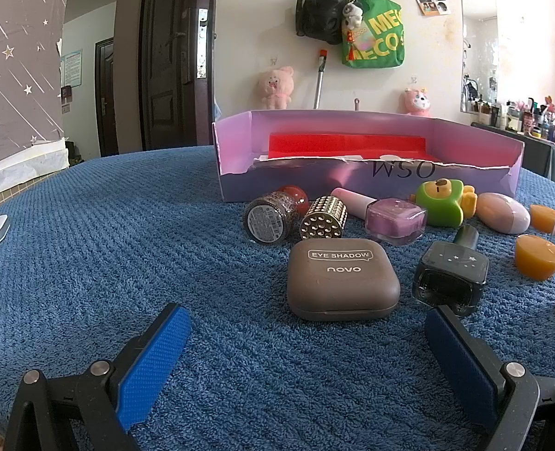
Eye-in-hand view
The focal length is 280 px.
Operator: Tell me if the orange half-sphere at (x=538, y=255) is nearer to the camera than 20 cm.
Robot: Yes.
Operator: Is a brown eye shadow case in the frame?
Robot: Yes.
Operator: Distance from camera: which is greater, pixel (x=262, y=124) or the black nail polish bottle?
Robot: Pixel (x=262, y=124), by depth.
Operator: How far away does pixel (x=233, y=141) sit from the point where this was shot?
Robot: Close to 30.1 cm.
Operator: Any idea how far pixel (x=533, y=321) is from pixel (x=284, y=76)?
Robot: Approximately 140.0 cm.
